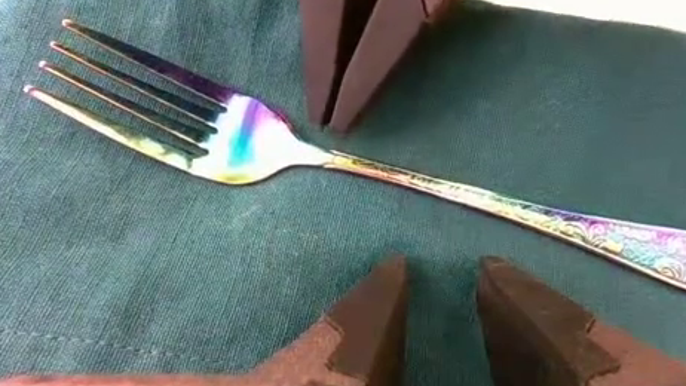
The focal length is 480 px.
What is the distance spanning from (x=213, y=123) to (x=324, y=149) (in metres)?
0.03

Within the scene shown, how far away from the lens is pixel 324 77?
0.344 feet

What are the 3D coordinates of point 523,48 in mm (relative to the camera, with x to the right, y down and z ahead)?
(52, -41, 132)

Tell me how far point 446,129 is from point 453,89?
0.041ft

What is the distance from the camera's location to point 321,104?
0.11 m

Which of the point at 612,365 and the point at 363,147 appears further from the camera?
the point at 363,147

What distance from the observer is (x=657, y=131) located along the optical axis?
0.12 metres

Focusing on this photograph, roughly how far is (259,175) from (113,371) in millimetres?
52

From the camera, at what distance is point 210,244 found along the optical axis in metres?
0.12

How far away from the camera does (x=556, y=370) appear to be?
2.51 inches

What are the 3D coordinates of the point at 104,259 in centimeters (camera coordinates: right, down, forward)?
(-5.4, 1.5, 11.6)

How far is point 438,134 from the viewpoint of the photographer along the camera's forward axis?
124mm

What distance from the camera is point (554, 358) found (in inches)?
2.52

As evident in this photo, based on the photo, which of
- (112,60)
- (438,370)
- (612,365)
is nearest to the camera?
(612,365)

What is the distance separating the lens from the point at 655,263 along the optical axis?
110 mm

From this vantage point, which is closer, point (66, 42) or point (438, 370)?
point (438, 370)

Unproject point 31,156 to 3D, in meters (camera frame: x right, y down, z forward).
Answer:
(-0.075, -0.009, 0.126)

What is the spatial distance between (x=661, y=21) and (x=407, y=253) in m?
0.12

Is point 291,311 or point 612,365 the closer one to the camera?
point 612,365

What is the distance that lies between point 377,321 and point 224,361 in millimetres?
49

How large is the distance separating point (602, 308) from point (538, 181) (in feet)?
0.11

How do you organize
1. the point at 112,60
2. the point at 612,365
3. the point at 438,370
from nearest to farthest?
the point at 612,365 → the point at 438,370 → the point at 112,60

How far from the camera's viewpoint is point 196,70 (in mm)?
132
